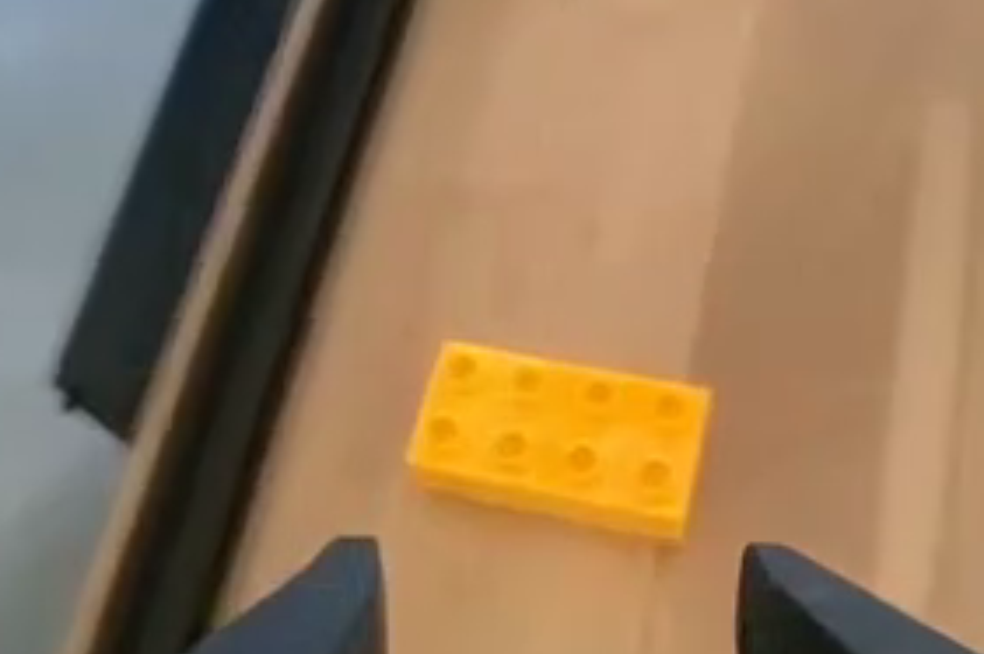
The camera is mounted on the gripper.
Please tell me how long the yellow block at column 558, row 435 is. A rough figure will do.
approximately 7 cm

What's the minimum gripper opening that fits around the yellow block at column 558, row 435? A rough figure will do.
approximately 4 cm

